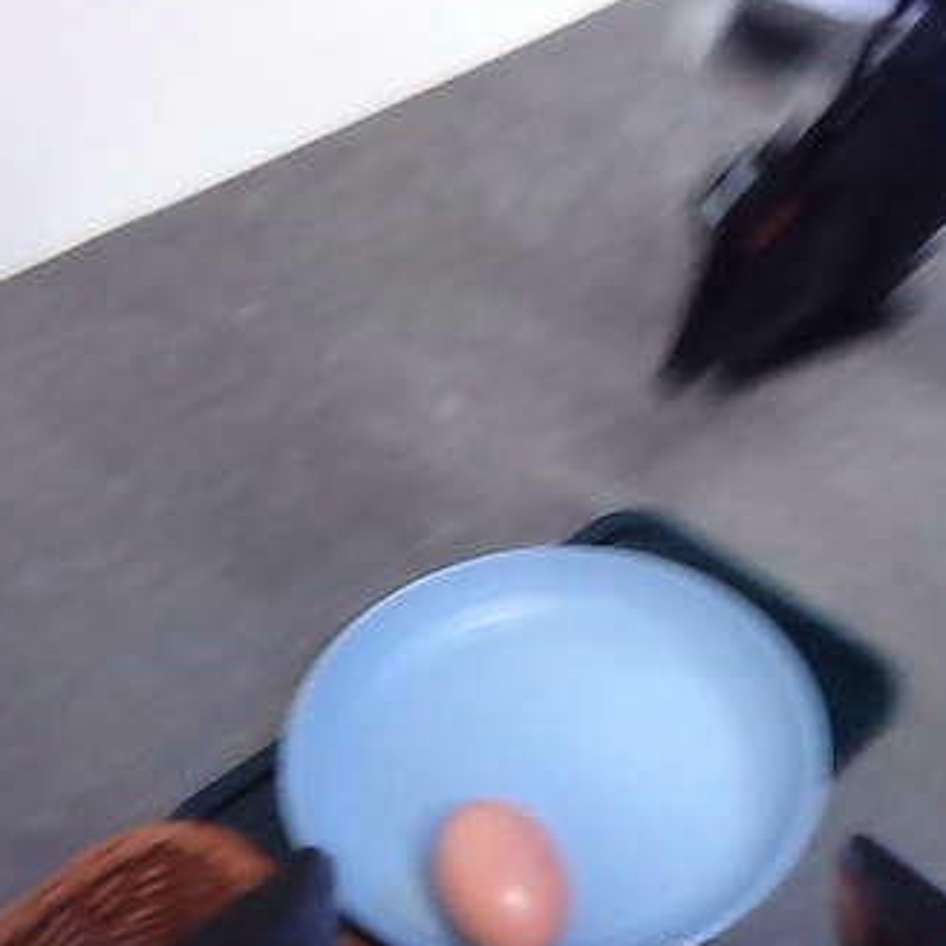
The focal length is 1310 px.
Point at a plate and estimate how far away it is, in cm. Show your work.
Position in the image: (604, 690)
Edges: (284, 764), (829, 764)
Apparent size = 829 - 284 = 545 px
Physical size: about 21.0 cm
Depth = focal length * physical size / apparent size = 1310 * 21.0 / 545 = 50.5 cm
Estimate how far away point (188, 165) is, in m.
0.845
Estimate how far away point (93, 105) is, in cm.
77.4
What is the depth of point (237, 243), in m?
0.816
